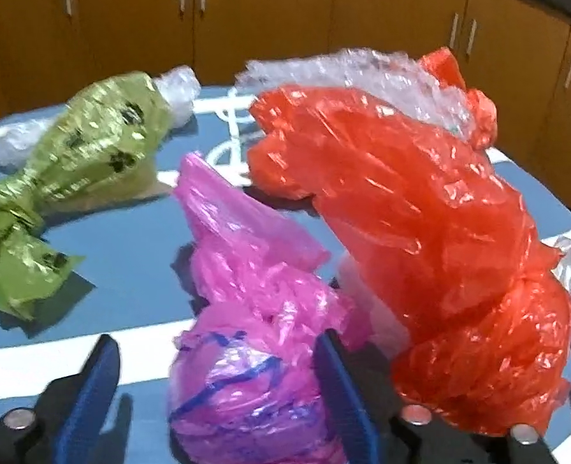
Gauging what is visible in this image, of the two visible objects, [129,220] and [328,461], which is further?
[129,220]

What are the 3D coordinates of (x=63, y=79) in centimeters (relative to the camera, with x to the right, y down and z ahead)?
(-72.5, -52.3, 109.7)

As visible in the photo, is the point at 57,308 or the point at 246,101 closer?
the point at 57,308

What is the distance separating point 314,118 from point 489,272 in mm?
71

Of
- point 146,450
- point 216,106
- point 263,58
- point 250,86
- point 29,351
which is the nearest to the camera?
point 146,450

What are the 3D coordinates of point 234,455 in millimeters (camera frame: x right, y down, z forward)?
(-12, 64, 99)

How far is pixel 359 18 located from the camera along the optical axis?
3.110 ft

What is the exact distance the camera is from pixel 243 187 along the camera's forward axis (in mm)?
267

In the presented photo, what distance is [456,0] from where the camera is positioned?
2.878ft

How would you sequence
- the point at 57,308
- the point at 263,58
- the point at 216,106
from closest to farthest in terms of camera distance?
1. the point at 57,308
2. the point at 216,106
3. the point at 263,58

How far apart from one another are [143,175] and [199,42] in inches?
37.32

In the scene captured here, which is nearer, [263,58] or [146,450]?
[146,450]

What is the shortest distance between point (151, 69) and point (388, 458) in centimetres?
121.9

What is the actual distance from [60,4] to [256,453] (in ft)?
4.341

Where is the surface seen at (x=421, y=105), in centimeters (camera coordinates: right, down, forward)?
(9.2, -8.2, 23.9)

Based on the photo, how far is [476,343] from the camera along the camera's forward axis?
0.339ft

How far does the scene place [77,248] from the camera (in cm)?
20.1

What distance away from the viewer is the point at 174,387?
0.359 ft

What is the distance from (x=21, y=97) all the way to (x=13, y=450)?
4.931 ft

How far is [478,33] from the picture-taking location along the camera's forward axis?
3.026ft

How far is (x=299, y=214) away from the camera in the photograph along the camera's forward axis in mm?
248

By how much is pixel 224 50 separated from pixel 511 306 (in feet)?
3.615

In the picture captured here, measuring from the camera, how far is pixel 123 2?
3.084 ft
